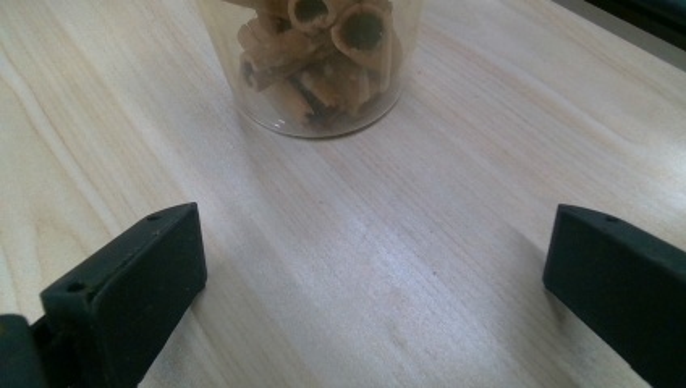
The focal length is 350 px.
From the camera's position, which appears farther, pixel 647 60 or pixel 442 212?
pixel 647 60

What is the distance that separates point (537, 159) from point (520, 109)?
21 millimetres

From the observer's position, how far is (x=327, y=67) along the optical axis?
0.319 ft

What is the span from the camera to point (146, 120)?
0.397 ft

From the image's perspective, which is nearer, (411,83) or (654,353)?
(654,353)

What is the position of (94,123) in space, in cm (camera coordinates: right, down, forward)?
(-8.6, -2.4, 12.0)

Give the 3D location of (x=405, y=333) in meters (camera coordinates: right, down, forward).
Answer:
(0.016, 0.036, 0.090)

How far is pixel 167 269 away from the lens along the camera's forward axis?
0.220ft

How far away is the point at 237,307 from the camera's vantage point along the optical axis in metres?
0.093

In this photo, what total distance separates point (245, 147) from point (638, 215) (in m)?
0.124

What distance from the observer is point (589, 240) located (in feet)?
0.237

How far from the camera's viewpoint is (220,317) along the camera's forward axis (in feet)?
0.301

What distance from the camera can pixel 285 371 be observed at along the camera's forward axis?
0.283ft

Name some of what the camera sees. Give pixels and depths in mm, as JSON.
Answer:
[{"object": "pasta jar", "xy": [313, 62], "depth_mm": 96}]

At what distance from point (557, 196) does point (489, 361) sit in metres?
0.055

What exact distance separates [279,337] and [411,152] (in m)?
0.069

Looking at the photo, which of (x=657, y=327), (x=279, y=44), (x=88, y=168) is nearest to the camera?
(x=657, y=327)

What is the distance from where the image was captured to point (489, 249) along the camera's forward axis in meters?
0.101
